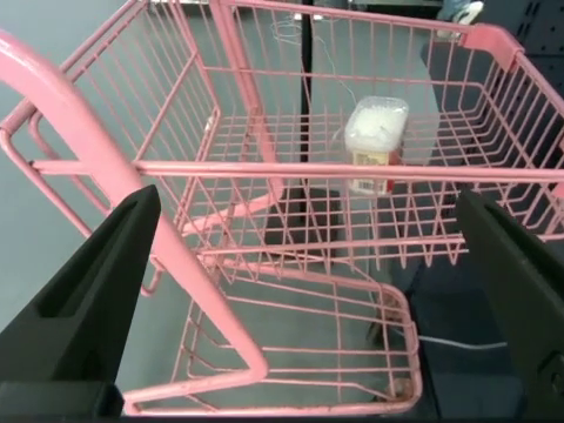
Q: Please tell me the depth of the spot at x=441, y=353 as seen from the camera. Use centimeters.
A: 80.9 cm
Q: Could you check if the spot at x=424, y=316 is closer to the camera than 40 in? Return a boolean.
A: true
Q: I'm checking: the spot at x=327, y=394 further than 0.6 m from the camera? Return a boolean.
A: true
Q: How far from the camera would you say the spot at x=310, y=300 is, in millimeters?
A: 951 mm
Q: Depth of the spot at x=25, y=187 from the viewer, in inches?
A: 51.7 in
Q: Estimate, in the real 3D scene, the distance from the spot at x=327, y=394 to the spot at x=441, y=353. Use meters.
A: 0.254 m
